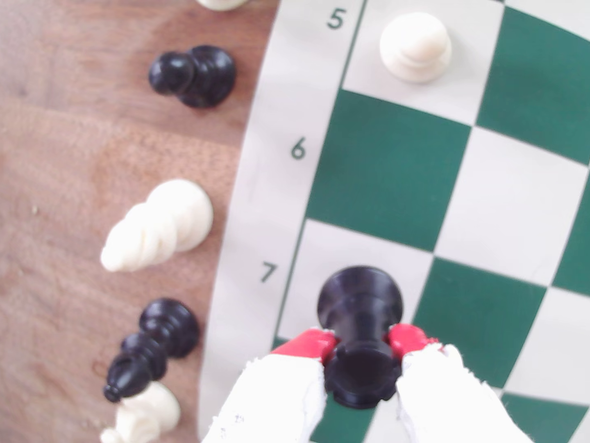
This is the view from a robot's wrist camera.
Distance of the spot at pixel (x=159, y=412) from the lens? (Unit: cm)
15.7 cm

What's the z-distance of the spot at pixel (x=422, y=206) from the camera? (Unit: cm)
13.4 cm

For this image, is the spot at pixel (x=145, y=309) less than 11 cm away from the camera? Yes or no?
no

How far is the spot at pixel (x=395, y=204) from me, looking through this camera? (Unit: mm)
136 mm

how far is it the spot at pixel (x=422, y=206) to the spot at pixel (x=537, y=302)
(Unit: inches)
1.8 in

